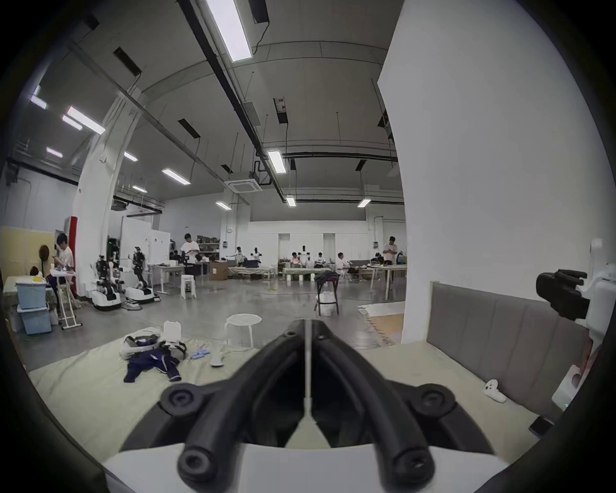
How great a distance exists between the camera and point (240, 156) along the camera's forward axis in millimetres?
7036

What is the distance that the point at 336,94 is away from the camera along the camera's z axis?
3.92 m

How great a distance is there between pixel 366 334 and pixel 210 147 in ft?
26.48

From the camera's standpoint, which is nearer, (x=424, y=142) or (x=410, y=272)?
(x=424, y=142)

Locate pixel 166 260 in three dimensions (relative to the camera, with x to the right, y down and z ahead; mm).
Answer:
(-4575, 419, 4717)

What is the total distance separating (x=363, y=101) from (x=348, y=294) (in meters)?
5.62

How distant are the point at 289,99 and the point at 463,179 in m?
5.39

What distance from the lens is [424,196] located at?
1.13m

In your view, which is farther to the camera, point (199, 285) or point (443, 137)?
point (199, 285)

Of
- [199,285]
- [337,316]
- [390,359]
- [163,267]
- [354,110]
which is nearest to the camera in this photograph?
[390,359]

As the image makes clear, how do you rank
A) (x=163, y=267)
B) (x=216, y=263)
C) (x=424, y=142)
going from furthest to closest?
(x=216, y=263) → (x=163, y=267) → (x=424, y=142)

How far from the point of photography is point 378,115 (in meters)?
4.58

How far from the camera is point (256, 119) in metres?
4.88

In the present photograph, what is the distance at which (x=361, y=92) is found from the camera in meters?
3.72

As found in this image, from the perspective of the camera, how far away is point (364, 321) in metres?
2.64

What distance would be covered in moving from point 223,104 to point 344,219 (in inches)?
269.71

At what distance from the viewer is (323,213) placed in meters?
8.53

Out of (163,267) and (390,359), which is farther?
(163,267)

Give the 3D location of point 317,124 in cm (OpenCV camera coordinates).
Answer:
(31.2, -415.8, 530.9)

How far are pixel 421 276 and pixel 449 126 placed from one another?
1.05 metres

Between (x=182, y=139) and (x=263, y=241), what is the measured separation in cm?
570.2

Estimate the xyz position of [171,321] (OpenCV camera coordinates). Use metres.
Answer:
(-2.130, 1.161, 2.178)

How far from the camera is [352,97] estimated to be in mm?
3952
